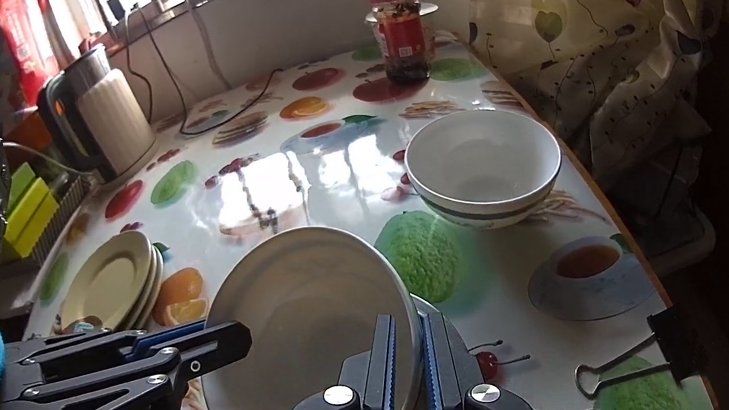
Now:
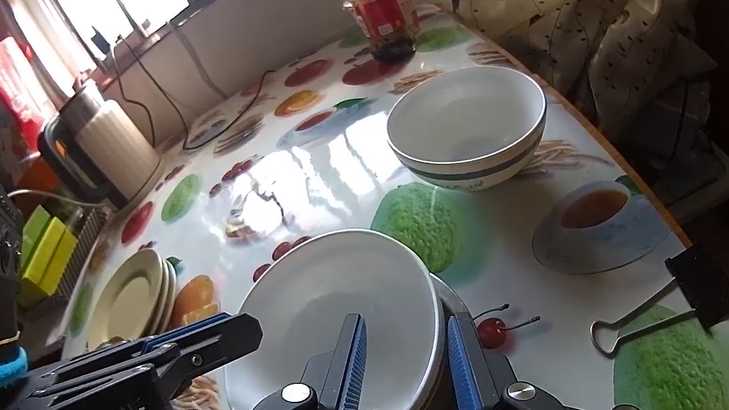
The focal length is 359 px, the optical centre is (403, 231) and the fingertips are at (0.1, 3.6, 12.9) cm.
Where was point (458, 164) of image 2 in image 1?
[472, 204]
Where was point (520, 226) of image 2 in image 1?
[518, 268]
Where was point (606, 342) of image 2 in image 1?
[588, 384]
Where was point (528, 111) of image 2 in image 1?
[543, 163]
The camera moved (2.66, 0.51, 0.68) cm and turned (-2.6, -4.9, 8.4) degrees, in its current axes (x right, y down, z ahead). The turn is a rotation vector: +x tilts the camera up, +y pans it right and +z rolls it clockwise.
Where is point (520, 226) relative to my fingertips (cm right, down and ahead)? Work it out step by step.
Same point in image 1: (518, 268)
Lens distortion: small
With the camera's turn undone = (518, 268) rotated by (2.6, 4.9, -8.4) degrees = (556, 233)
Shift in x = 556 - 520 = 36 px
Pixels from centre = 556 - 403 = 153 px
Depth = (focal length × move right - pixels from centre × move ahead) / shift = (359 × 2.66 - 153 × 0.68) / 36 = (954.94 - 104.04) / 36 = 850.9 / 36 = 23.6 cm
Right of the camera ≈ 8.0 cm
Down from the camera ≈ -0.4 cm
From the fingertips = (right, down, depth) - fingertips = (8.0, -0.4, 23.6) - (0.1, 3.6, 12.9) = (7.9, -4.0, 10.7) cm
Between the fingers? no
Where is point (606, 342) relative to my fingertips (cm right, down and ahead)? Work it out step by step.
Same point in image 1: (588, 384)
Lens distortion: too large to triangulate
Depth ≈ 16.3 cm
Right of the camera ≈ 10.9 cm
Down from the camera ≈ 5.9 cm
From the fingertips = (right, down, depth) - fingertips = (10.9, 5.9, 16.3) - (0.1, 3.6, 12.9) = (10.8, 2.3, 3.4) cm
Between the fingers? no
